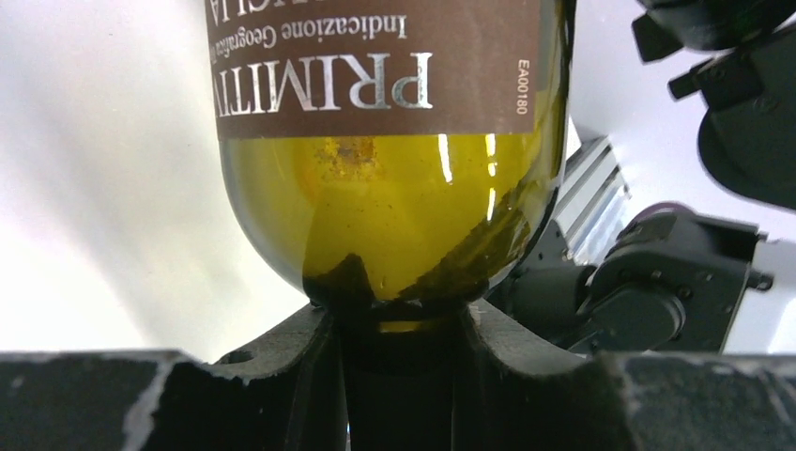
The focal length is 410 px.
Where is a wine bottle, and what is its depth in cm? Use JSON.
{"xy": [390, 101], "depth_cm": 7.1}
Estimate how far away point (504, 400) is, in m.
0.06
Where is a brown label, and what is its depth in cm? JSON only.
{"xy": [335, 68], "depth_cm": 7.0}
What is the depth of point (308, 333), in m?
0.09
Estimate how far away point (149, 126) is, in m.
0.18
